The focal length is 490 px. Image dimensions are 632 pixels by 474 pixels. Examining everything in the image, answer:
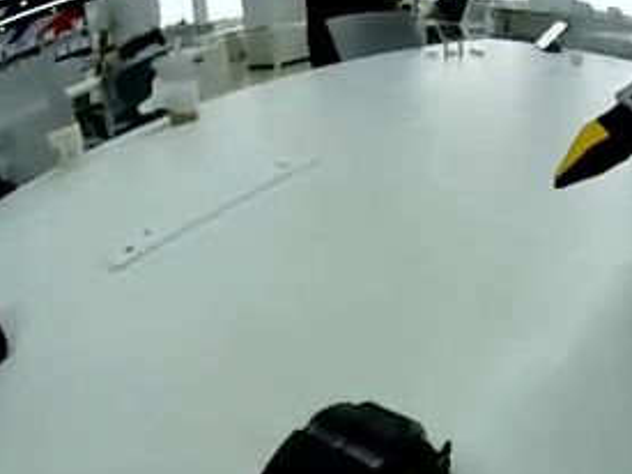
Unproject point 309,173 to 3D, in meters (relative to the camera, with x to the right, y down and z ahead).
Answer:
(-0.010, -0.081, 0.623)

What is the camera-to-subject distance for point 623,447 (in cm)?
20.9

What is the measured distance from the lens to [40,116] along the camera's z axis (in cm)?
104.2

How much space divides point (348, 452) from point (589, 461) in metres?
0.155

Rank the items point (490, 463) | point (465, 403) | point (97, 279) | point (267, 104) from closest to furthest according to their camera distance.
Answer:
point (490, 463) < point (465, 403) < point (97, 279) < point (267, 104)

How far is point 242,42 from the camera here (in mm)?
5731

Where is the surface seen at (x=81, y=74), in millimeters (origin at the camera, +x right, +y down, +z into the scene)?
(-1963, -1422, 3564)

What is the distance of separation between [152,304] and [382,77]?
0.949 meters

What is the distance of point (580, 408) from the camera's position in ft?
0.785

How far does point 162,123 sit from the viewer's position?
1.097 m

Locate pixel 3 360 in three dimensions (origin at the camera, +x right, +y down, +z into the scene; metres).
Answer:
(-0.303, 0.093, 0.383)

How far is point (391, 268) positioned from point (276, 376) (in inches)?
5.59

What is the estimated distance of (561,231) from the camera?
421mm

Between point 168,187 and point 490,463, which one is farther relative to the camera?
point 168,187

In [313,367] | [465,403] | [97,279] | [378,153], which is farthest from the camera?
[378,153]

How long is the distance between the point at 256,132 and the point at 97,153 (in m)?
0.399

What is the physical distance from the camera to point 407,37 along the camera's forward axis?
1675mm

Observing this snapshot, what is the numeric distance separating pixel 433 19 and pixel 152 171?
4.859m

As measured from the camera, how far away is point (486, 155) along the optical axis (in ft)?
2.032

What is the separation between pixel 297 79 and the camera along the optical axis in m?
1.301

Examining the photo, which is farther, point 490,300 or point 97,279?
point 97,279

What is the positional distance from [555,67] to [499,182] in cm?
101.4

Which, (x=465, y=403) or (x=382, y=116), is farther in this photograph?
(x=382, y=116)
